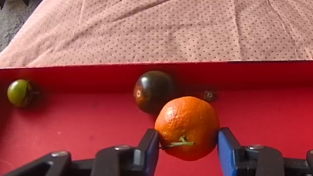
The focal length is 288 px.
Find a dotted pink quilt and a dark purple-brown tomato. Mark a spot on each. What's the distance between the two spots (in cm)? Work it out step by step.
Dotted pink quilt: pixel (220, 13), depth ≈ 35.8 cm
Dark purple-brown tomato: pixel (153, 91), depth ≈ 22.9 cm
Difference across the image ≈ 11.1 cm
Depth difference = 35.8 − 22.9 = 12.9 cm
Distance = √(difference across the image² + depth difference²) = √(11.1² + 12.9²) = 17.0 cm
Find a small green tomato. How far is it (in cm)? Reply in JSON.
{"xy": [19, 92], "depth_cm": 23.8}
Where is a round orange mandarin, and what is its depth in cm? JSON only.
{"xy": [186, 127], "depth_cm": 15.1}
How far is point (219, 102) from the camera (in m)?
0.26
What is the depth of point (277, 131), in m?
0.23
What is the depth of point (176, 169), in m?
0.21
